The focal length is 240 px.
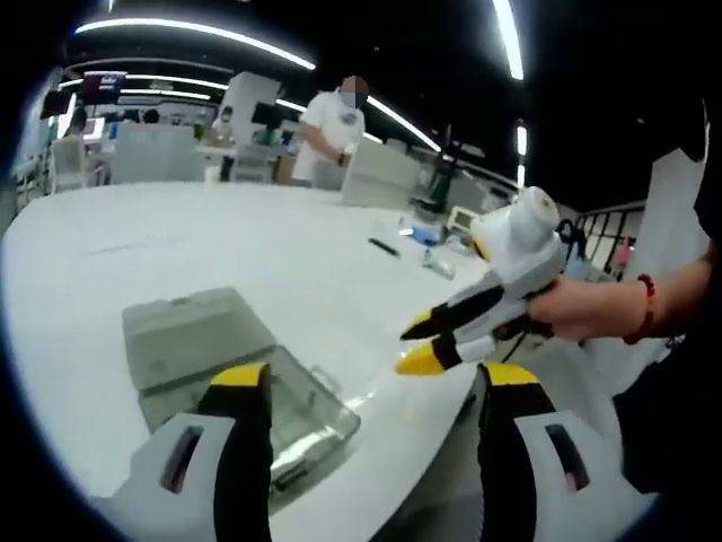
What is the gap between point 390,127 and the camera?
4.57 m

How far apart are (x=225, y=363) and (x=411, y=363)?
0.568 ft

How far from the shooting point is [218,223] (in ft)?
1.73

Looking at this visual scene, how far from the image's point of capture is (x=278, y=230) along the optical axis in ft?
2.00

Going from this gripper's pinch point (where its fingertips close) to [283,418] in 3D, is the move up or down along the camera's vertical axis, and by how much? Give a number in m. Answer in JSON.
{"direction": "down", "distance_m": 0.102}

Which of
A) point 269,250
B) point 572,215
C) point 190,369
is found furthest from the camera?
point 572,215

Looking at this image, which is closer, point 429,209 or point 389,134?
point 429,209

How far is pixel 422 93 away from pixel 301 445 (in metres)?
4.78

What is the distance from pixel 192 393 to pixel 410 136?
5565 mm

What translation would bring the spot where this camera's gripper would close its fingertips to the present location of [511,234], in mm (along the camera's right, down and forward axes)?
(106, -71, 30)

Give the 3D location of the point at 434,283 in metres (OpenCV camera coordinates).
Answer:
(0.170, 0.057, 0.625)

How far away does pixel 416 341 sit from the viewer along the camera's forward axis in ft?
1.23

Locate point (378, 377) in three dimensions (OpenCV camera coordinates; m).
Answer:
(0.009, 0.147, 0.281)

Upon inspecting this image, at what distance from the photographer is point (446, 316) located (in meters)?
0.24

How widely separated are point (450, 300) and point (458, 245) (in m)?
0.87

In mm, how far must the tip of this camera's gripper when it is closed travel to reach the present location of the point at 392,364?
210

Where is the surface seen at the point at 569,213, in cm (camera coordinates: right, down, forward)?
(460.9, -113.0, 407.8)

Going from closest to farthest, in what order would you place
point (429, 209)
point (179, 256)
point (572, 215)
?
point (179, 256) → point (429, 209) → point (572, 215)

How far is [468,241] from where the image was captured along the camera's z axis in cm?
112.5

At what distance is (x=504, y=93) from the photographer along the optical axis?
2491 mm

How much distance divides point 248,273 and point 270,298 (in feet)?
0.25

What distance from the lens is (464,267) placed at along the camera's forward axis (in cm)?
87.7

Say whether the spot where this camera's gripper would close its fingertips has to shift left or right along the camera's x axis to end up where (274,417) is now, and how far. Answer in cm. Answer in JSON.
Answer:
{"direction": "left", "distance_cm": 9.2}

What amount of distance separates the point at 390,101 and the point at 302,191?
13.317 feet

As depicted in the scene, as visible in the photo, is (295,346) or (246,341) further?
(295,346)

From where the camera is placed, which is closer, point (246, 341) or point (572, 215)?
point (246, 341)

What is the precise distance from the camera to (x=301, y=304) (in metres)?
0.37
